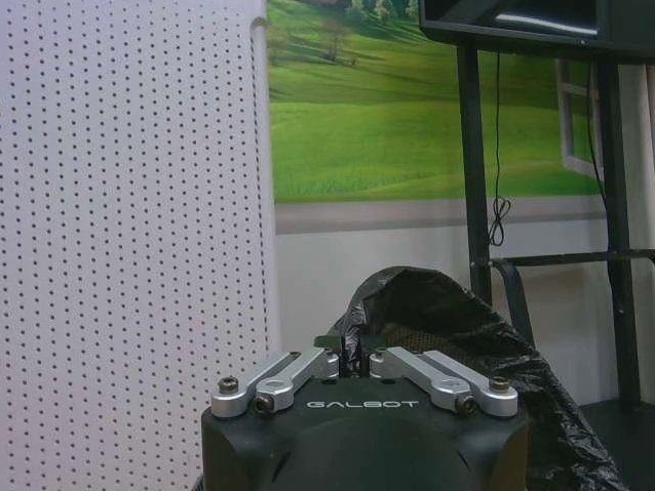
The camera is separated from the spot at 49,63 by 21 inches.
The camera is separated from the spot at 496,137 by 51 inches.
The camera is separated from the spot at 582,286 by 54 inches.
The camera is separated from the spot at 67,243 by 21 inches.
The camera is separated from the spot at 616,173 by 50 inches.
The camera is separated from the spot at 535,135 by 53 inches.
